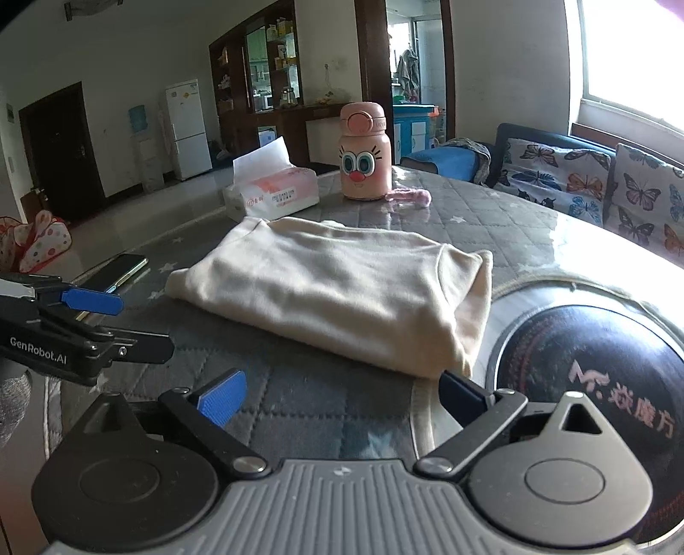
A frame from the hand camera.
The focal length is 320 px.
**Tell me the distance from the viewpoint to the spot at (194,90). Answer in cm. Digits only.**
340.2

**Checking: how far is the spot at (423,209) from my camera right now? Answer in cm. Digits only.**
43.5

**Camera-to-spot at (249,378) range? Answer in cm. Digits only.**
20.8

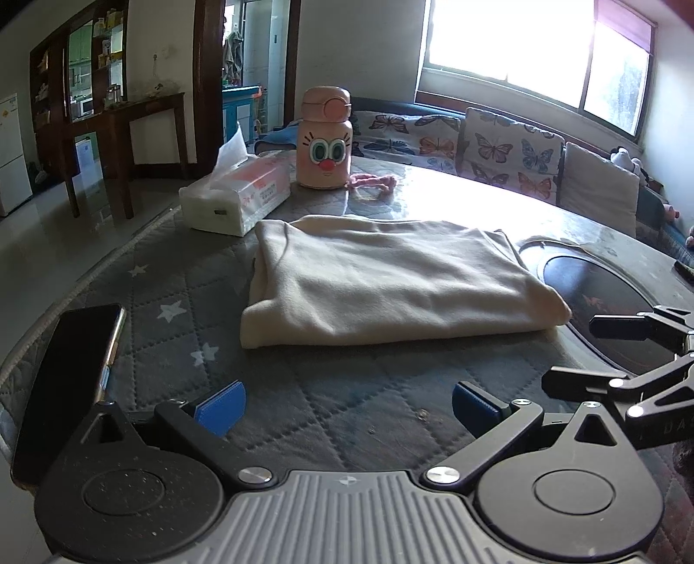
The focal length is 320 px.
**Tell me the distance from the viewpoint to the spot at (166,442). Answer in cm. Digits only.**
7.7

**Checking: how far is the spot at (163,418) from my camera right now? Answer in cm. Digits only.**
7.8

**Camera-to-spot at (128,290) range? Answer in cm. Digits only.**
25.1

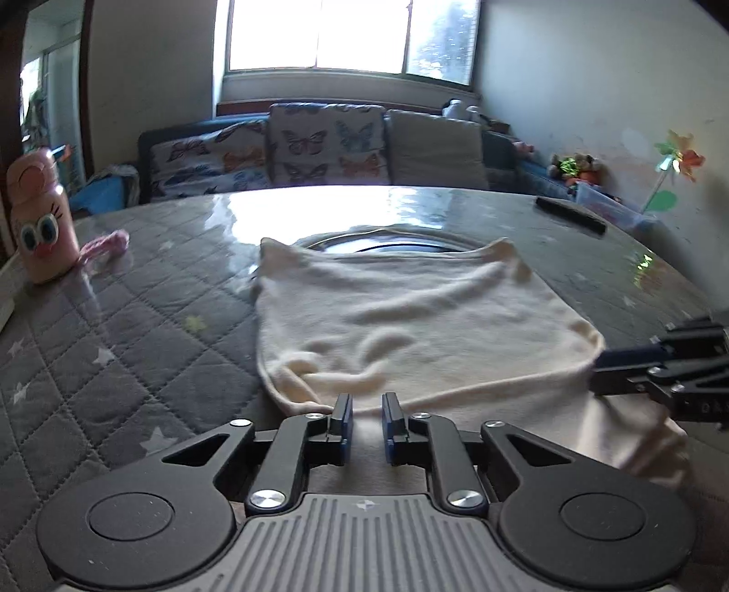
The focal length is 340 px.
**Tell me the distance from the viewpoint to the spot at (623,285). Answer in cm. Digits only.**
36.7

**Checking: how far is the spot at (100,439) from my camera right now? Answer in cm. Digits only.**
14.3

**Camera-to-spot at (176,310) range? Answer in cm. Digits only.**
24.4

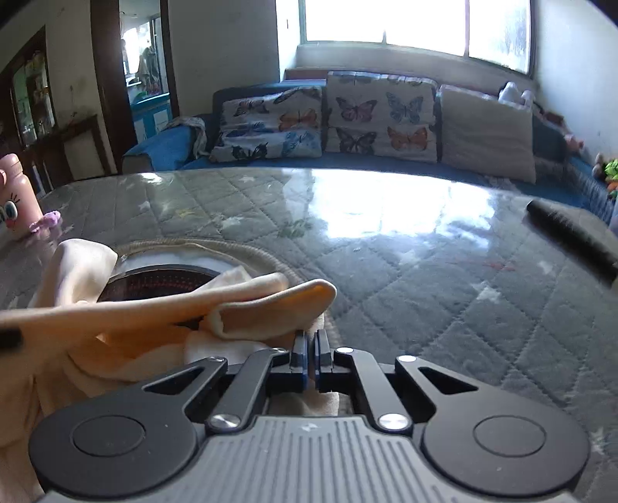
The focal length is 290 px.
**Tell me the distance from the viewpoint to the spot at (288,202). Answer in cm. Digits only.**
31.1

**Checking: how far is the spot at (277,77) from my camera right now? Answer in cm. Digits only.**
152.7

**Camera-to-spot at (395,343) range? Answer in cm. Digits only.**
16.7

